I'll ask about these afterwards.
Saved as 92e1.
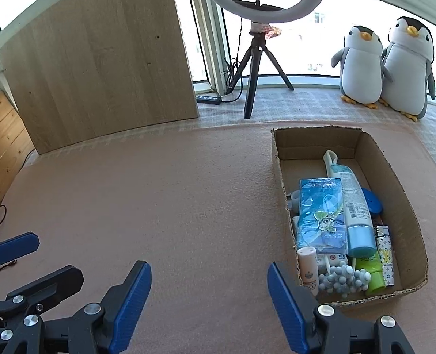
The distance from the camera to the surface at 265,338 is one hundred ninety-four millimetres.
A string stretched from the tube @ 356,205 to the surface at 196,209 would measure two hundred twenty-two millimetres.
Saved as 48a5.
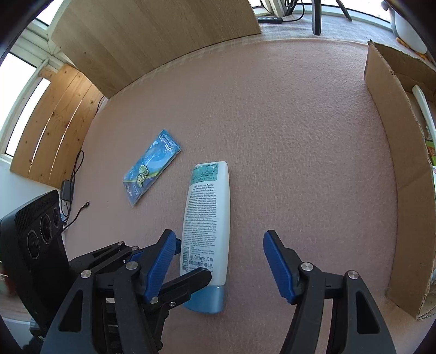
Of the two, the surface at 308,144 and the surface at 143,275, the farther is the surface at 308,144.
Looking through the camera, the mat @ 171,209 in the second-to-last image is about three hundred thirty-eight millimetres away.
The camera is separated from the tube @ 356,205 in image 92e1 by two hundred thirty-six millimetres.
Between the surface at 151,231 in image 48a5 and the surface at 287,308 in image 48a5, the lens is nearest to the surface at 287,308 in image 48a5.
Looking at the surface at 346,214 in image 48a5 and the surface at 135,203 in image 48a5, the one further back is the surface at 135,203 in image 48a5.
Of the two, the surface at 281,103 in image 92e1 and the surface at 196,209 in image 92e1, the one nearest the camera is the surface at 196,209 in image 92e1.
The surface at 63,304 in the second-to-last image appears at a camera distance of two hundred forty millimetres.
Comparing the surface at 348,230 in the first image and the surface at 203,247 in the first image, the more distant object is the surface at 203,247 in the first image.
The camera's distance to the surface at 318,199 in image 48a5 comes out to one hundred twenty-seven millimetres.
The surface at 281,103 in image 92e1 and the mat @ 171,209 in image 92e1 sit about three hundred sixty-nine millimetres from each other.
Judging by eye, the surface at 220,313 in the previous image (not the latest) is two hundred twenty-three millimetres from the camera.
